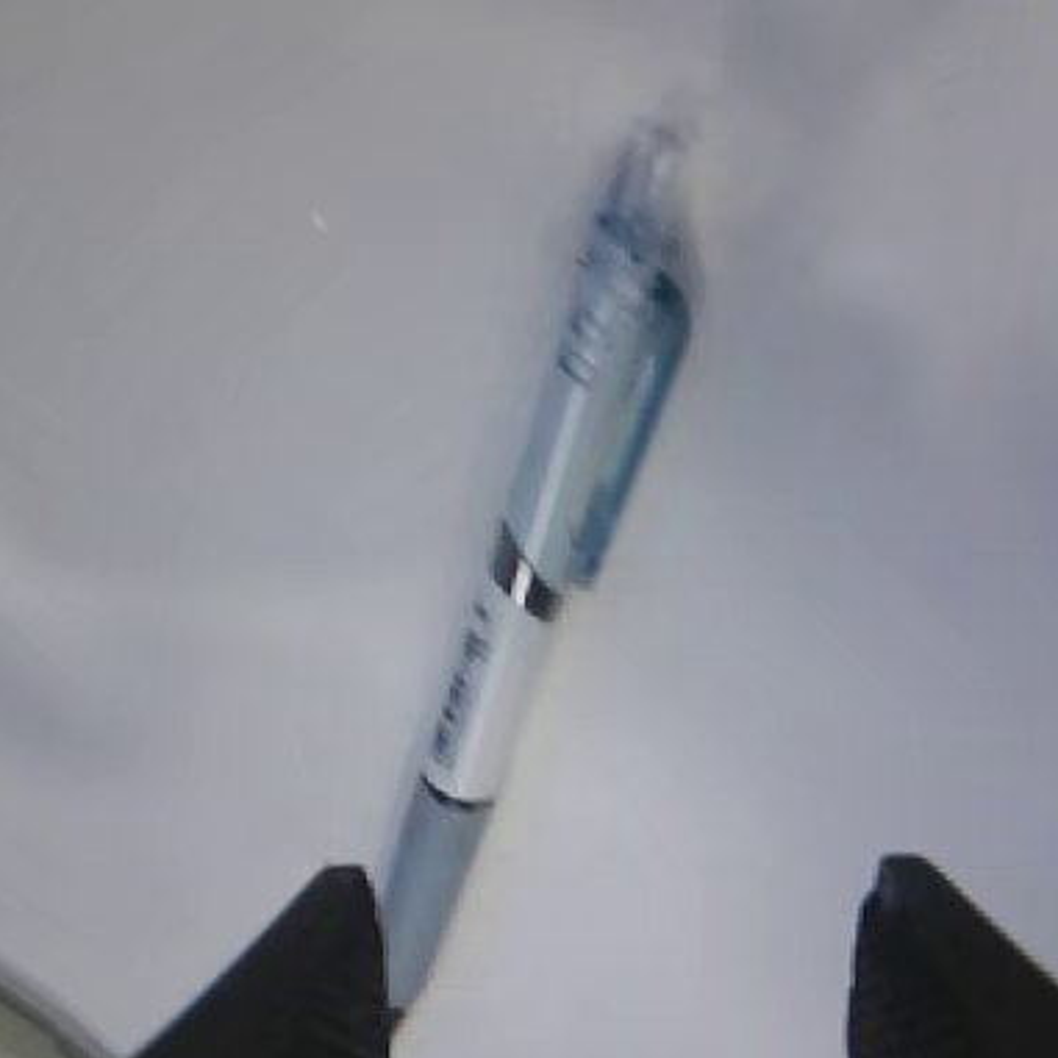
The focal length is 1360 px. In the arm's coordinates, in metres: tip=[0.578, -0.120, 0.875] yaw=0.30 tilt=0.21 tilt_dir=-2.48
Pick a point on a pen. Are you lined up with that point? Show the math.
Pen: pixel (626, 331)
Going straight down, the gripper lands at: (709, 534)
Error right in the image ~ -0.012 m
Error up in the image ~ 0.029 m
Image right, in the arm's axes = (cos(yaw), sin(yaw)) = (cos(0.30), sin(0.30)) = (0.955, 0.296)
Image up, in the arm's axes = (-sin(yaw), cos(yaw)) = (-0.296, 0.955)
Move = error right * image right + error up * image up = -0.012 * (0.955, 0.296) + 0.029 * (-0.296, 0.955) = (-0.020, 0.024) m
Target = tip + move = (0.578, -0.120) + (-0.020, 0.024) = (0.558, -0.096) m
Distance to move = sqrt((-0.020)**2 + 0.024**2) = 0.031 m
Lined up (within 0.02 m)? 0.031 >= 0.02, so no
